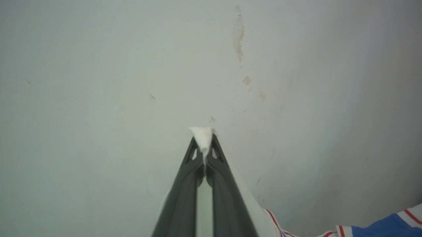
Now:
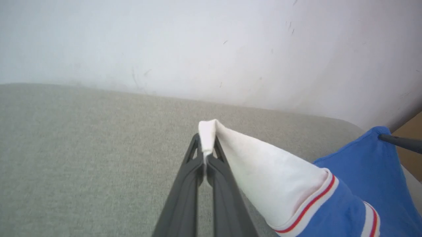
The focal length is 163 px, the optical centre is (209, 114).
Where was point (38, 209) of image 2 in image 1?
out of view
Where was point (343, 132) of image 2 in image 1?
out of view
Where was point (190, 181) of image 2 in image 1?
on the gripper
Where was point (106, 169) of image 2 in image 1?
out of view
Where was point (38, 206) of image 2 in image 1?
out of view
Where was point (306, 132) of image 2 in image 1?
out of view
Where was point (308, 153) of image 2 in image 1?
out of view
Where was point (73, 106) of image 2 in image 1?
out of view
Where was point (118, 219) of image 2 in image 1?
out of view
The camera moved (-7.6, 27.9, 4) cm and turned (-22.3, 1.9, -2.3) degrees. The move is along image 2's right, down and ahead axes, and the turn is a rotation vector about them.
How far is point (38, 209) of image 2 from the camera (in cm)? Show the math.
Same point in image 1: out of view, so can't triangulate
Depth ≈ 16.3 cm
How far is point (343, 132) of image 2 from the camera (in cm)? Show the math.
Same point in image 1: out of view, so can't triangulate
Depth ≈ 45.8 cm
